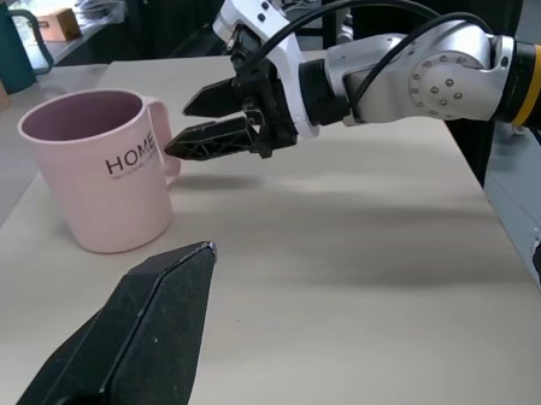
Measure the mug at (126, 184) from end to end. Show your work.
Real size ≈ 11.7 cm
Endpoints: (78, 92), (154, 238)
Apparent size = √((154 - 78)² + (238 - 92)²) = 165 px
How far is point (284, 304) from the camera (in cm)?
31.8
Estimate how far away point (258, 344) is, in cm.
29.5
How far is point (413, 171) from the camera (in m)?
0.438
